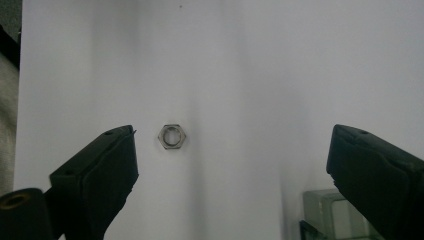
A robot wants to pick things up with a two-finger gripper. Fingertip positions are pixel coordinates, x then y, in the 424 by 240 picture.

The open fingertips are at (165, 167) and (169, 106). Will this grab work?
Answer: Yes

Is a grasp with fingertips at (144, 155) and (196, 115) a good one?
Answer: Yes

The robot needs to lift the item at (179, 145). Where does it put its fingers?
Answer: [[155, 156], [188, 116]]

